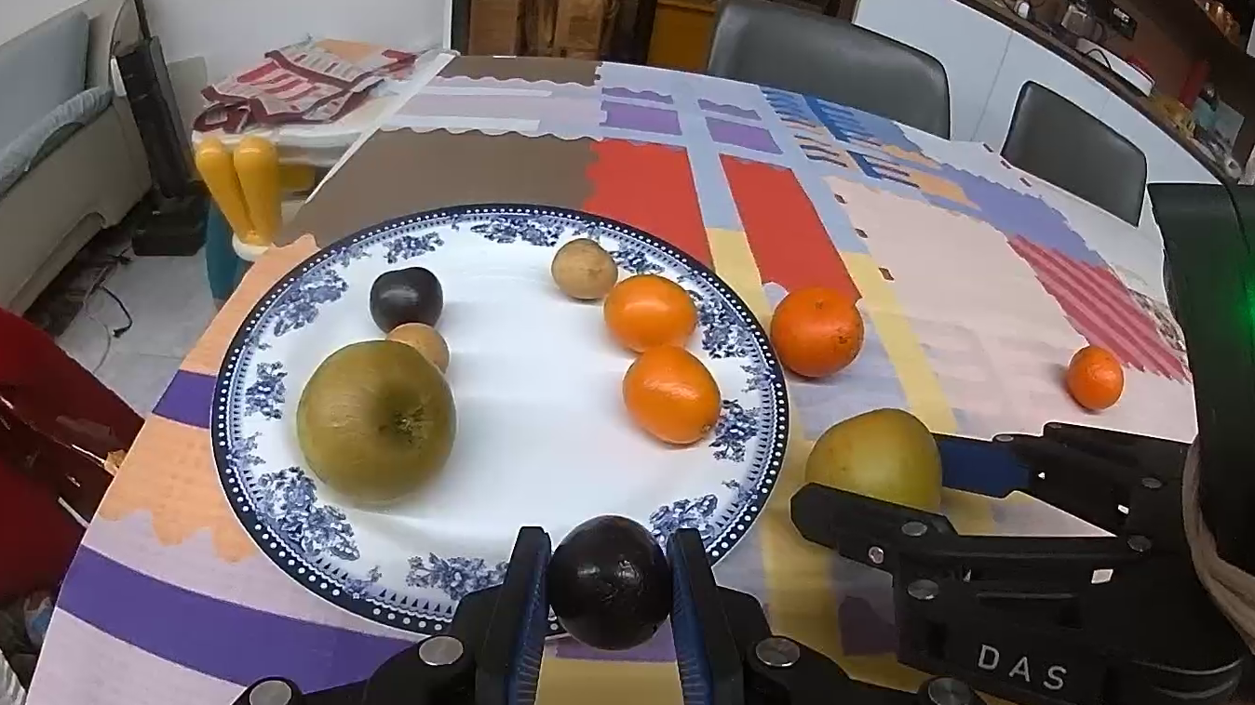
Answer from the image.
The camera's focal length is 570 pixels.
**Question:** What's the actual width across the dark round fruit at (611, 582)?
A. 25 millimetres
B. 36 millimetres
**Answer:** A

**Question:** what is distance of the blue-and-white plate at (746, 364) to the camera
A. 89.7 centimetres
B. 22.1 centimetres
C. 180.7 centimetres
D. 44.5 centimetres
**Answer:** B

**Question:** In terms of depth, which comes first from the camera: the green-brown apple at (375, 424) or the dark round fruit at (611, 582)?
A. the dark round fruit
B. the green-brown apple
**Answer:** A

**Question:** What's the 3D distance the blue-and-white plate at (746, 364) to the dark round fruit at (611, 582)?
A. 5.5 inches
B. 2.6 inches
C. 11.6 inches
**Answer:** A

